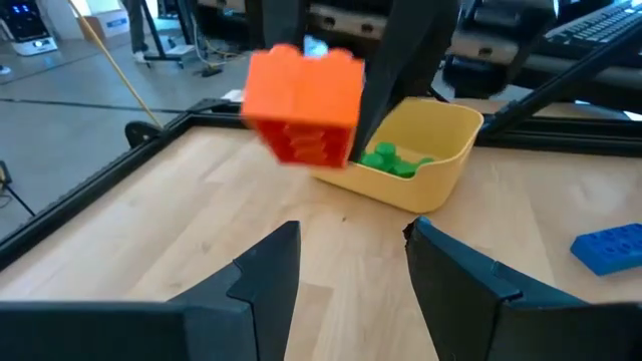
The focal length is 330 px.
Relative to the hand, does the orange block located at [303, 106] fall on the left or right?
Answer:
left
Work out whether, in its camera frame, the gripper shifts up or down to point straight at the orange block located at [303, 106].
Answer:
up
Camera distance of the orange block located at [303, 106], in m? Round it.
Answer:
approximately 0.09 meters
